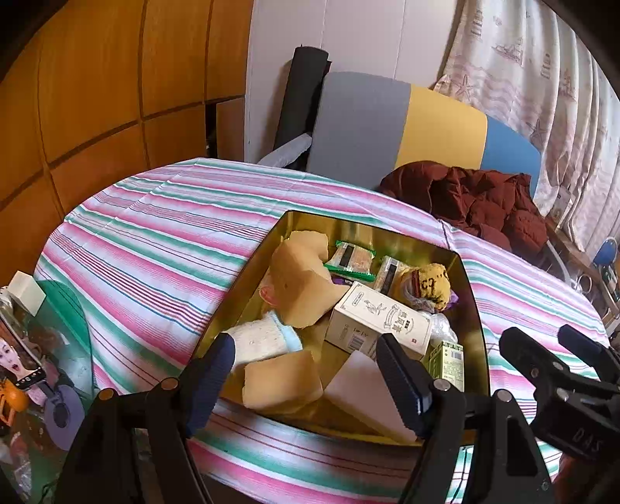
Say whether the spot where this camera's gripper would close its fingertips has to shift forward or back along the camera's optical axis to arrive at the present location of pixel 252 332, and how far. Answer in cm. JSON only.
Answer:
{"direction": "forward", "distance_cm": 7.4}

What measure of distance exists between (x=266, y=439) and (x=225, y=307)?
13.5 centimetres

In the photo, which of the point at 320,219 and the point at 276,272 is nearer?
the point at 276,272

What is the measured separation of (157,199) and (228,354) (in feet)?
1.656

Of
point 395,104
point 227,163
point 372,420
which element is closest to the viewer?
point 372,420

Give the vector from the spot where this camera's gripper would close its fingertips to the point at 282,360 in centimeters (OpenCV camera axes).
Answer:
(-1.6, 3.2, 3.6)

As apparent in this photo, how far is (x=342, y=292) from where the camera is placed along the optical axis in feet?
0.744

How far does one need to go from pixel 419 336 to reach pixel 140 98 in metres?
0.969

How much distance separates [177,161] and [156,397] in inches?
41.62

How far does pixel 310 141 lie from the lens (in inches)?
37.43

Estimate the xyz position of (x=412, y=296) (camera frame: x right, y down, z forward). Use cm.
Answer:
(12.3, 2.9, 25.1)

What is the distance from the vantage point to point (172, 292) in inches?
11.09

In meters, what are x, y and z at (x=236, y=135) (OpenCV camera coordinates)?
(-0.397, -0.794, 1.196)

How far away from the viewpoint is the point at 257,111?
3.855 ft

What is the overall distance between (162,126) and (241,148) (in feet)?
2.300

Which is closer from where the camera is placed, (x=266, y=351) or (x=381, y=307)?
(x=266, y=351)

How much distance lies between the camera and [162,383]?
6.9 cm

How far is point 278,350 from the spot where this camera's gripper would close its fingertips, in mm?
77

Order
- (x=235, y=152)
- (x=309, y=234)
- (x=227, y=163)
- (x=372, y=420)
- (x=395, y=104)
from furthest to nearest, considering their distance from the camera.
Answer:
(x=235, y=152), (x=395, y=104), (x=227, y=163), (x=309, y=234), (x=372, y=420)

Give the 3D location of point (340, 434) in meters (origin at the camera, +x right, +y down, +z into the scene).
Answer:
(0.033, 0.151, 0.181)

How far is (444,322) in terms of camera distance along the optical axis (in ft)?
0.776

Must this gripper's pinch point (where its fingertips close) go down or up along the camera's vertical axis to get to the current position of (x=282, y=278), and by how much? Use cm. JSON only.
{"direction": "up", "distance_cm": 2.8}

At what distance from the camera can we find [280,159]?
0.706 metres

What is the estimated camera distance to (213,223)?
1.307 ft

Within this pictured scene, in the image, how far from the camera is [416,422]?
62mm

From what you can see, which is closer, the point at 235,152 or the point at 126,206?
the point at 126,206

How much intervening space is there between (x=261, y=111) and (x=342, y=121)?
603mm
